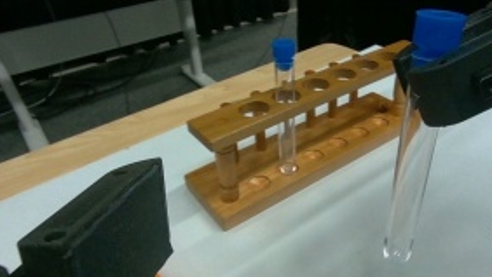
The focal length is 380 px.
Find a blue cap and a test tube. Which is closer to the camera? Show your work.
Blue cap: pixel (438, 23), depth: about 13.1 cm
Test tube: pixel (285, 46), depth: about 27.0 cm
Comparison: 13.1 < 27.0
Closer: blue cap
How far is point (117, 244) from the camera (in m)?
0.073
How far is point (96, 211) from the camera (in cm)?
7.0
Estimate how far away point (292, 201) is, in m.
0.323
